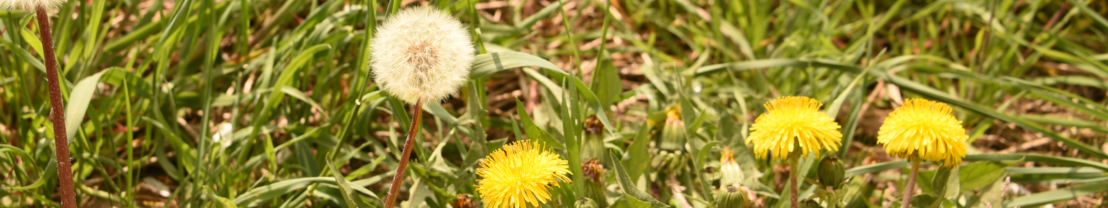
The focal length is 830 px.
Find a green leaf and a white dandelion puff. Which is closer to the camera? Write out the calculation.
Green leaf: at (530, 59), depth ≈ 42.4 cm
White dandelion puff: at (421, 54), depth ≈ 34.2 cm
Compare the depths: 34.2 < 42.4
Closer to the camera: white dandelion puff
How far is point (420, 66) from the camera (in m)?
0.342
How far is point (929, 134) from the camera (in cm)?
38.9
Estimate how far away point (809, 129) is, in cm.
38.8
